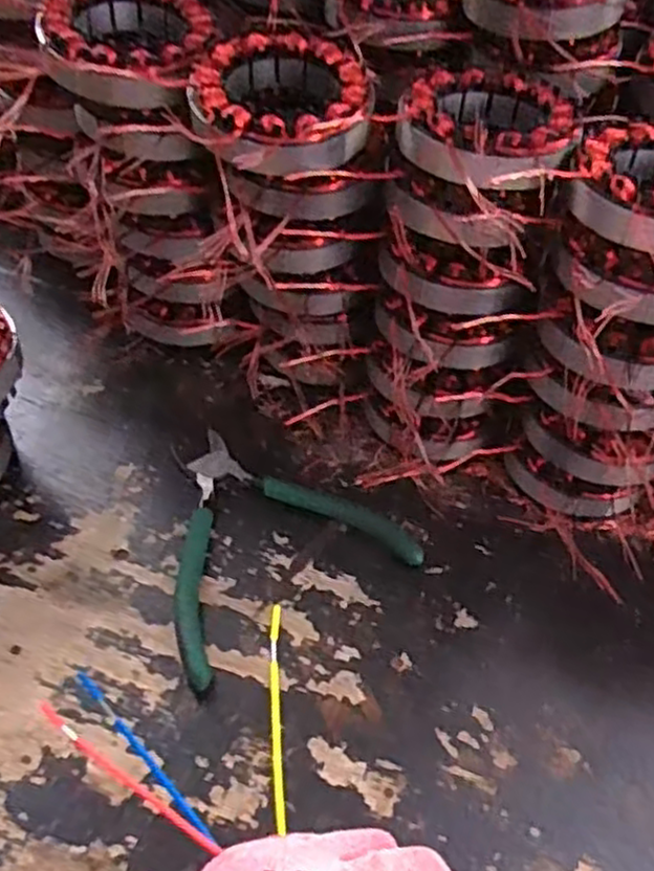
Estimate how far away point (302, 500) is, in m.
0.411
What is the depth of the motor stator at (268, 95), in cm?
37.7
